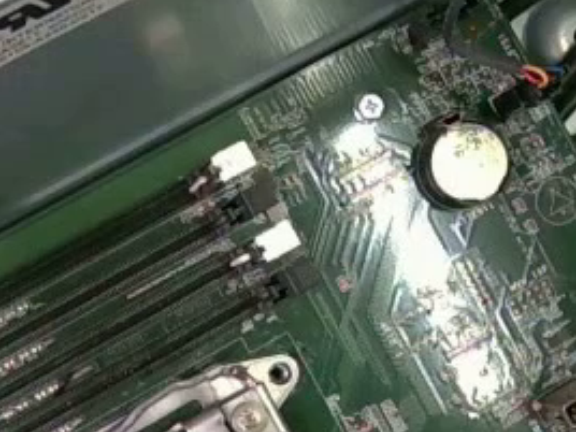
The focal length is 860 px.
Input: What's the depth of pixel <278, 3> in this frame?
A) 292 millimetres
B) 151 millimetres
Output: B) 151 millimetres
Input: What's the depth of pixel <29, 132> in this frame?
A) 18 millimetres
B) 139 millimetres
C) 71 millimetres
D) 36 millimetres
Output: B) 139 millimetres
Input: What's the depth of pixel <562, 314> in this frame?
A) 826 millimetres
B) 225 millimetres
C) 118 millimetres
D) 431 millimetres
Output: B) 225 millimetres
Input: What's the depth of the cpu cover at <267, 426> in this frame?
A) 320 millimetres
B) 201 millimetres
C) 510 millimetres
Output: B) 201 millimetres
Input: What's the depth of the round coin battery at <463, 162> in this frame?
A) 106 millimetres
B) 152 millimetres
C) 74 millimetres
D) 218 millimetres
Output: D) 218 millimetres
Input: What's the depth of pixel <56, 194> in this frame?
A) 198 millimetres
B) 92 millimetres
C) 43 millimetres
Output: A) 198 millimetres
Input: Compared with pixel <448, 233>, is pixel <149, 84> closer to the camera?
A) No
B) Yes
Output: B) Yes
